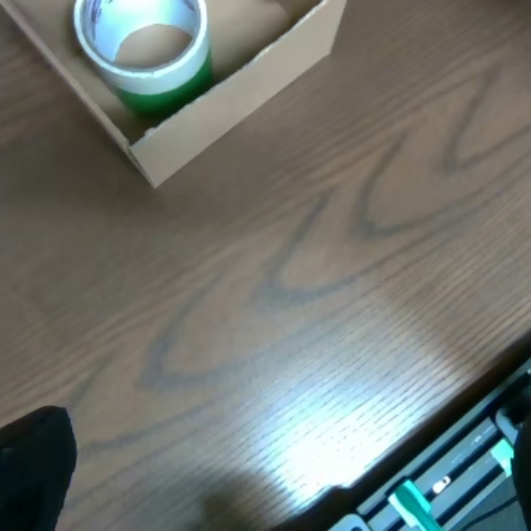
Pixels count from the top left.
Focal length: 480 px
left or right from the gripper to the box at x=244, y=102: Left.
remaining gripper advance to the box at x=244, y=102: 0.313 metres.
